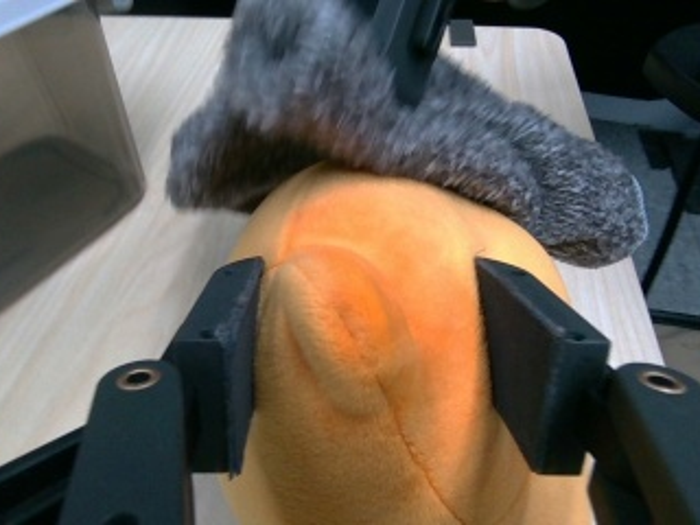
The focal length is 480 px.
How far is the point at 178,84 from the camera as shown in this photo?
36.7 cm

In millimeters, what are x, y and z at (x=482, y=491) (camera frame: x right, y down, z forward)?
(23, 40, 84)

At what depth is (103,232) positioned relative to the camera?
0.269 m

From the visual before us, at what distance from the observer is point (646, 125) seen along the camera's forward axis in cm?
136.0

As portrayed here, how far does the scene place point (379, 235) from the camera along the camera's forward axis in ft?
0.376

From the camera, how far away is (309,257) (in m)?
0.090

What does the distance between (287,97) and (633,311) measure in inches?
8.16

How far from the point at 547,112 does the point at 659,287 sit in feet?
2.936

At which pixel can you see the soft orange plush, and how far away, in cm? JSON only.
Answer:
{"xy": [377, 362], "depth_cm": 9.9}

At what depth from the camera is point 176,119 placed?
338 millimetres

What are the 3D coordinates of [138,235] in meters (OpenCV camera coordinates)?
(-0.122, -0.016, 0.267)

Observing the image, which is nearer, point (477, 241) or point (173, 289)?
point (477, 241)

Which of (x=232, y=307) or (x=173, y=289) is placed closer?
(x=232, y=307)

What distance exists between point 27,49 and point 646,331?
0.300 metres

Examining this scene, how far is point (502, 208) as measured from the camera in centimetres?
14.3

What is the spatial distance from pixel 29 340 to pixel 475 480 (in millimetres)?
228

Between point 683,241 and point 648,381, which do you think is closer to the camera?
point 648,381

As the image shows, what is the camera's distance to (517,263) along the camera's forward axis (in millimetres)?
112
